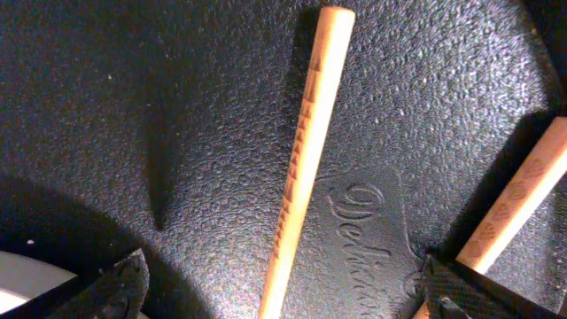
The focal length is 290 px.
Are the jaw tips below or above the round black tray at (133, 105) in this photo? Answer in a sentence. In the photo, the jaw tips are below the round black tray at (133, 105).
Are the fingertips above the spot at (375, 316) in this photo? Yes.
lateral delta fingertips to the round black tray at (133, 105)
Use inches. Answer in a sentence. Lining my fingers up with the round black tray at (133, 105) takes a sideways move of 1.7in left.
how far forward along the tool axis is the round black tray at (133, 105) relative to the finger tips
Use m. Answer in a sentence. The forward distance from the fingertips along the approach axis to the round black tray at (133, 105) is 0.011m.
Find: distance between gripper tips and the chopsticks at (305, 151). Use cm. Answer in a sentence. The chopsticks at (305, 151) lies roughly 4.1cm from the fingertips.
